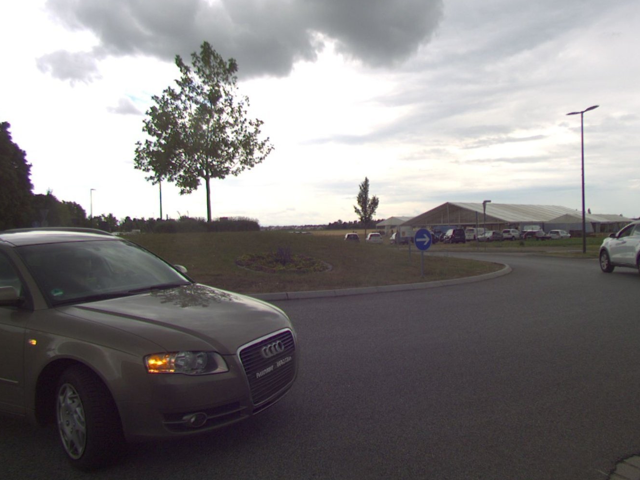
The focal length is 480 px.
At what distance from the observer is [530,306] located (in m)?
8.51

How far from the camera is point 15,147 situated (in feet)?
170

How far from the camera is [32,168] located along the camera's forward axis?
179 ft

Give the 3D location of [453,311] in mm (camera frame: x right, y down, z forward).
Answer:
(2251, 1162, 8098)

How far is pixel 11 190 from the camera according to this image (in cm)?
4849

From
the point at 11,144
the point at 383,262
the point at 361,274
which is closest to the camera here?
the point at 361,274

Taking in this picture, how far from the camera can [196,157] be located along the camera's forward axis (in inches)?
761

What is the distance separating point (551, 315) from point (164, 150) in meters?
15.1

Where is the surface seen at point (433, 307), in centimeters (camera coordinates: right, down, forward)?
(200, 115, 847)

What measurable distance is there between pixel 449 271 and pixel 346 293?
565cm

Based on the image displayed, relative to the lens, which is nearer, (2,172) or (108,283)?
(108,283)

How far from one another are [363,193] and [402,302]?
31127mm

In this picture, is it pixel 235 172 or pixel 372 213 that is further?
pixel 372 213

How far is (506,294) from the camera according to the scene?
33.2ft

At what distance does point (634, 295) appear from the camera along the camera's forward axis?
1001cm

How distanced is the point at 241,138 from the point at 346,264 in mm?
11195

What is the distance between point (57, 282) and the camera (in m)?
4.56

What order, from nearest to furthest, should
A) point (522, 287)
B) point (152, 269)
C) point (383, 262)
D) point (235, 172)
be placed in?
point (152, 269)
point (522, 287)
point (383, 262)
point (235, 172)

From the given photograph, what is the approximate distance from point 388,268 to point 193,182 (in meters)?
9.20

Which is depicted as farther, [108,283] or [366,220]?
[366,220]

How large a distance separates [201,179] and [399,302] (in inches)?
549

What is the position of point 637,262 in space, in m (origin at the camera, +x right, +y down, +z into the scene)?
(8.96, 0.62, 13.43)

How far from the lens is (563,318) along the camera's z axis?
24.1 ft
